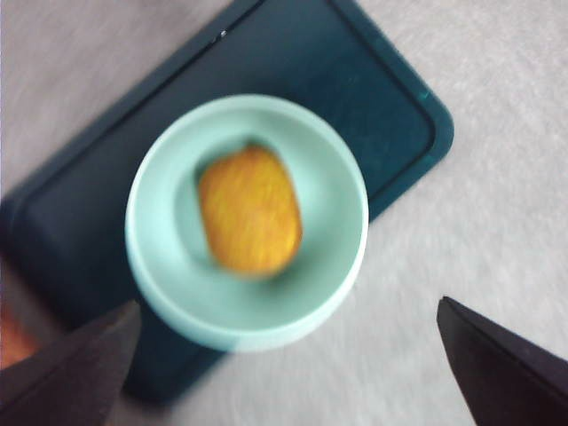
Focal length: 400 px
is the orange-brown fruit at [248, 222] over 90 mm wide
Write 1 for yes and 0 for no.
0
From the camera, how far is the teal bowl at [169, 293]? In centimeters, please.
Approx. 21.1 cm
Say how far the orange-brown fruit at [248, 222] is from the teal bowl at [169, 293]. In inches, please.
Approx. 2.2 in
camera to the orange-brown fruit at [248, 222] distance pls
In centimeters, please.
Approx. 21.5 cm
